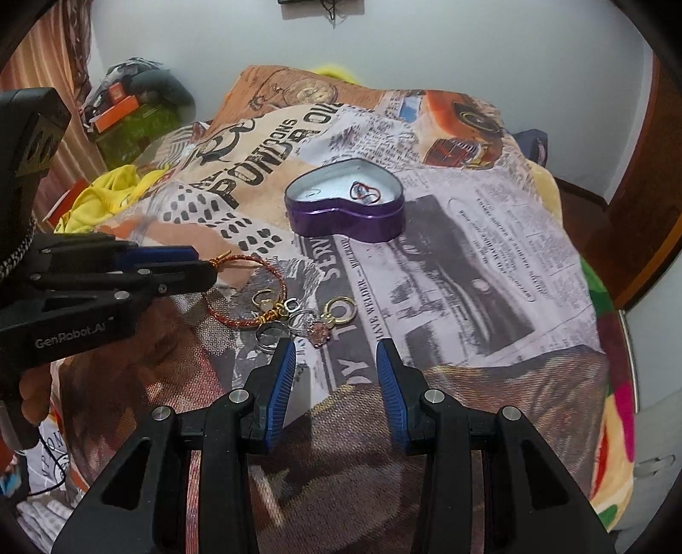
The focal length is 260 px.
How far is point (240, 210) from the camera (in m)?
0.241
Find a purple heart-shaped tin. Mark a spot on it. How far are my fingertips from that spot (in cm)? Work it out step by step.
Where the fingertips would meet: pixel (334, 354), depth ≈ 12.9 cm
Purple heart-shaped tin: pixel (318, 210), depth ≈ 20.4 cm
Forward = object depth − fingertip depth = 20.4 − 12.9 = 7.5 cm
Right of the fingertips ≈ -1.2 cm
Down from the fingertips ≈ -9.3 cm
Total distance = √(forward² + right² + down²) = √(7.5² + (-1.2)² + (-9.3)²) = 12.0 cm
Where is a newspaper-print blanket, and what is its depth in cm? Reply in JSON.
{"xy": [479, 295], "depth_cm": 15.9}
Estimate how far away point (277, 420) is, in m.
0.073
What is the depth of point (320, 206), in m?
0.202
